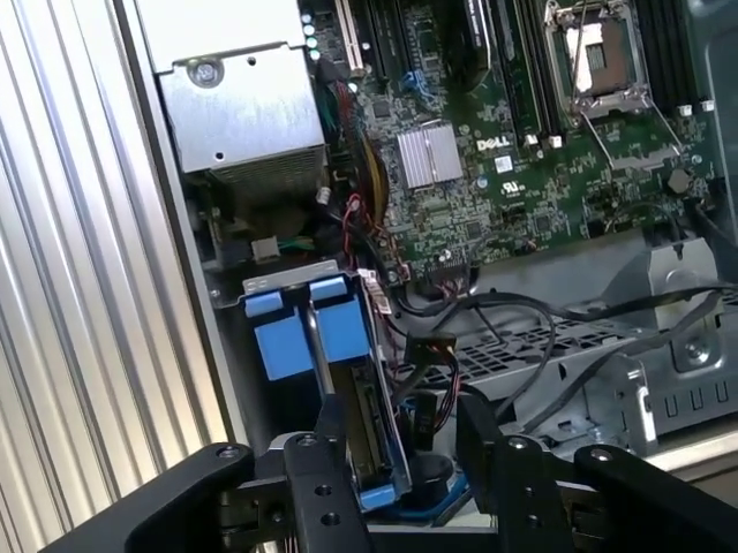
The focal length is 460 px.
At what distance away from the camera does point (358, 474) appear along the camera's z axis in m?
0.22

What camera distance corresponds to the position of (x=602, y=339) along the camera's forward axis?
308mm

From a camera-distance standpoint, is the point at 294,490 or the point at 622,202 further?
the point at 622,202

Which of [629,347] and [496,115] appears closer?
[629,347]

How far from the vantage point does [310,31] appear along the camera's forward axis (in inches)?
13.10

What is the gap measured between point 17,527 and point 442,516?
1.156ft

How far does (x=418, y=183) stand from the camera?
350 mm

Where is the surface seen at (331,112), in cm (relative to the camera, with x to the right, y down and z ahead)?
(-2.6, -11.3, 30.3)

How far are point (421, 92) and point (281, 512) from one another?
322mm

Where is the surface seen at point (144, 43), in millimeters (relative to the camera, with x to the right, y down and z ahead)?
(-94, -99, 187)

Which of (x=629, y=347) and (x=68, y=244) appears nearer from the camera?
(x=629, y=347)

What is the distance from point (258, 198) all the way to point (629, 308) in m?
0.26

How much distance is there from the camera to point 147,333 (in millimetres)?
361

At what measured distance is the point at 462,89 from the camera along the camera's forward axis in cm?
32.5

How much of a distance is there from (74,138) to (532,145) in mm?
357

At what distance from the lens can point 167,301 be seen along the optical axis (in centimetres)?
36.2

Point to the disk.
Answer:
(340, 332)

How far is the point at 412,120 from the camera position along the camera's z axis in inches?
13.75
